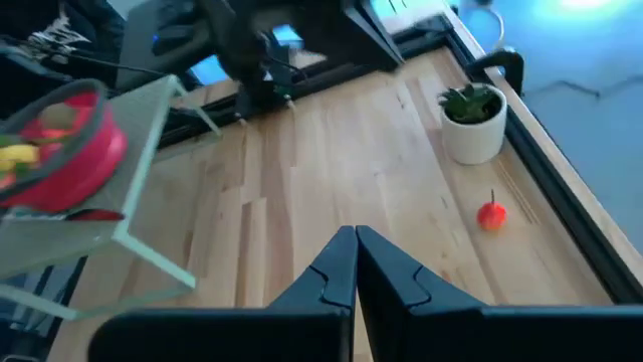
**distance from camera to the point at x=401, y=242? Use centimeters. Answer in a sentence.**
The depth is 40.4 centimeters.

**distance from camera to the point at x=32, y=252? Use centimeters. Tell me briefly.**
About 38.9 centimeters from the camera.

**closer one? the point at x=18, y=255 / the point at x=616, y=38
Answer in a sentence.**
The point at x=18, y=255 is nearer.

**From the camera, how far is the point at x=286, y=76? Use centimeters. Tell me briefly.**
Close to 65.9 centimeters.

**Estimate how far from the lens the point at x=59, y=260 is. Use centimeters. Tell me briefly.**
Looks like 37.4 centimeters.

